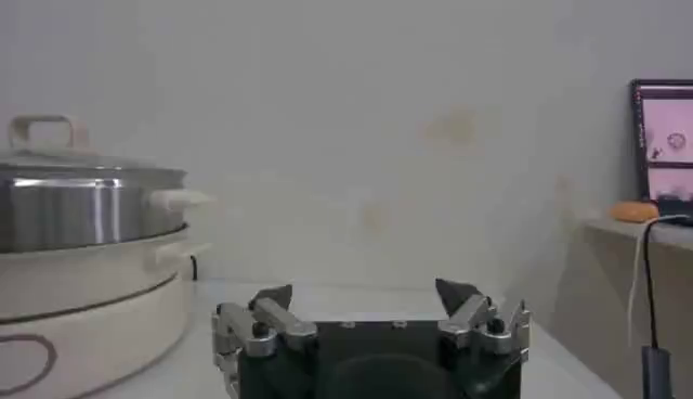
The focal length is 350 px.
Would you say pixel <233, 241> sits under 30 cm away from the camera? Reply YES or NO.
NO
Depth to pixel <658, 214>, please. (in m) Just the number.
0.543
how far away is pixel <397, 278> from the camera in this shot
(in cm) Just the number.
70.1
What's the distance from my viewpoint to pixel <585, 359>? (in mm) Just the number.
686
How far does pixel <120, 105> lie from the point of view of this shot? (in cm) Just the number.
70.1
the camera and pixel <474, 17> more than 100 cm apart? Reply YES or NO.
NO
